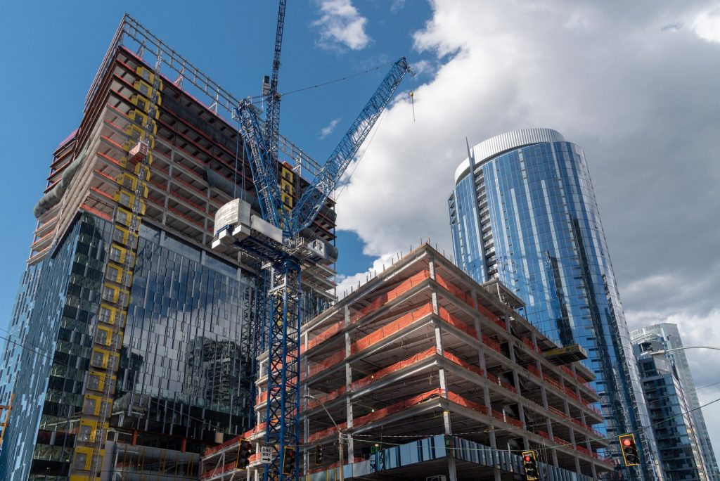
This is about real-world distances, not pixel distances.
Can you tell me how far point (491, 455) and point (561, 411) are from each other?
101 feet

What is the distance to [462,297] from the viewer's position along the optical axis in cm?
5797

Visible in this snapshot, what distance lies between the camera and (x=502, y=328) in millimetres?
62750

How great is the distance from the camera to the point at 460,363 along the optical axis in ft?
170

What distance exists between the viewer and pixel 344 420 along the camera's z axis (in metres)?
64.2

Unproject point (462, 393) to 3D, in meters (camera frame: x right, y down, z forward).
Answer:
(10.61, 15.86, 58.62)

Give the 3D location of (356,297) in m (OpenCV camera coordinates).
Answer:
(-0.43, 6.33, 62.44)

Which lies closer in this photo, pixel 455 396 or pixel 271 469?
pixel 455 396

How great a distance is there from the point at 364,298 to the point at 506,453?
21.4 meters

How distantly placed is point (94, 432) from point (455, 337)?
51721 mm

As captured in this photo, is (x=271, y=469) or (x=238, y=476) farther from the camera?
(x=238, y=476)

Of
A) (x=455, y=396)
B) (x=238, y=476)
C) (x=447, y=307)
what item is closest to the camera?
(x=455, y=396)

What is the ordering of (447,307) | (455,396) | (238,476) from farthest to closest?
(238,476) > (447,307) > (455,396)

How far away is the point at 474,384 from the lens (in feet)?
181

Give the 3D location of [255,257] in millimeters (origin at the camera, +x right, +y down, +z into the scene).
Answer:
(-12776, 2108, 69188)

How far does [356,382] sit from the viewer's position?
5762cm

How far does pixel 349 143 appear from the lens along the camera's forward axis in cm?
7844

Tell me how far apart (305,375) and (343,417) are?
8545mm

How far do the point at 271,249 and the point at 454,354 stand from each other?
24814mm

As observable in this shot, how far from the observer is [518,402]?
58.0m

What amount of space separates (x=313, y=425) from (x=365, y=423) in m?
16.2

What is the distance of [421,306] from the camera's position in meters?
56.1

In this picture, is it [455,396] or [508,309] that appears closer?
[455,396]
